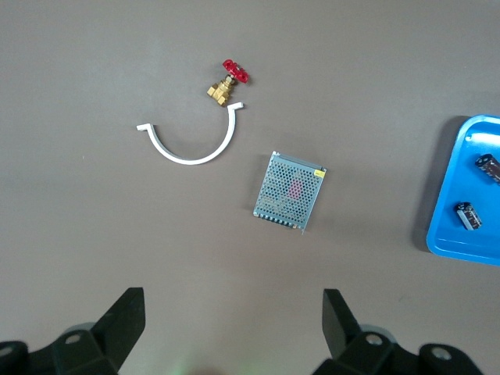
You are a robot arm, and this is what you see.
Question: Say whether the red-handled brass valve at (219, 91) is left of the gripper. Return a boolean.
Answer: true

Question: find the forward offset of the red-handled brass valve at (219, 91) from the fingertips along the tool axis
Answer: 387 mm

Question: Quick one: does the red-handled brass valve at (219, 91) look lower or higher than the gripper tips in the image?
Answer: higher

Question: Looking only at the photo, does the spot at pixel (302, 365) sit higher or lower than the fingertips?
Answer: lower

